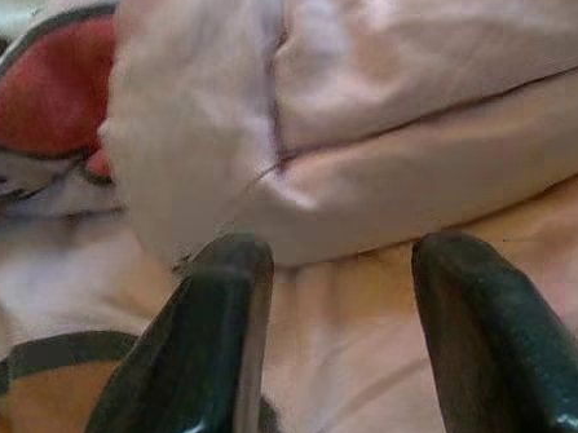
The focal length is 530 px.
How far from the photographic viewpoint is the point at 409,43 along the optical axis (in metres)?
0.125

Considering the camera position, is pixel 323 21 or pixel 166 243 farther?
pixel 166 243

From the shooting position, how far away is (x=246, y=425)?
2.57 inches

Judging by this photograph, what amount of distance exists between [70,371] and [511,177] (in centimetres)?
15.4

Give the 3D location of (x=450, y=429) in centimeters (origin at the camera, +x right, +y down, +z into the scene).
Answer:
(2.7, 3.6, 8.5)

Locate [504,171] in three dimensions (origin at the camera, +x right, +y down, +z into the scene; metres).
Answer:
(0.057, -0.012, 0.131)

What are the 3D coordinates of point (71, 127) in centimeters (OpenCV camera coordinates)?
(-6.6, -2.7, 16.2)

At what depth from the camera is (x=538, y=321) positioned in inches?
2.41

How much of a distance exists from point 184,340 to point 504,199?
10.4 centimetres

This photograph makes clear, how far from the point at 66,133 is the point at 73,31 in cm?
3.0

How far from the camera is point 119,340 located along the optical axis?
17.8 centimetres

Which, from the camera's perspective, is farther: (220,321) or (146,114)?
(146,114)

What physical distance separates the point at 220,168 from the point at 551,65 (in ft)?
0.284

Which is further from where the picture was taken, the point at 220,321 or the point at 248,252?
the point at 248,252

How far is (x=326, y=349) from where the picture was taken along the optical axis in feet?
0.517

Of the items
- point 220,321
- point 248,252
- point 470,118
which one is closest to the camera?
point 220,321

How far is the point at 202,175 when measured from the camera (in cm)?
13.9

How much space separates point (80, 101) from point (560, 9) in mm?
134

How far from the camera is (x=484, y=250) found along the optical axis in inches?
3.33

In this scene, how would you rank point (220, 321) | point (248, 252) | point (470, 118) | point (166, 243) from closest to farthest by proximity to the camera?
1. point (220, 321)
2. point (248, 252)
3. point (470, 118)
4. point (166, 243)

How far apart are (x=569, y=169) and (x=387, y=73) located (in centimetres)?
5.6

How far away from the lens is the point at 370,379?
0.152 m

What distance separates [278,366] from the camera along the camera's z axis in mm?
161
